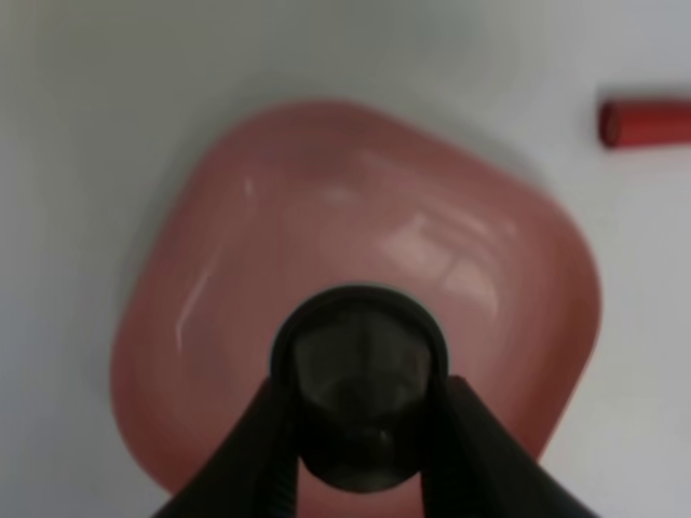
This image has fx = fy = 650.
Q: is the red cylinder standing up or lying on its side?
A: lying on its side
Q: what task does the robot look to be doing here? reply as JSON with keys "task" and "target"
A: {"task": "moving a dark round object over a dish, likely to place it or pick it up", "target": "pink dish"}
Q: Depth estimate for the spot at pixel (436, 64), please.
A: 204mm
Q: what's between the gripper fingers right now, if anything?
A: a dark, round, cup-like object
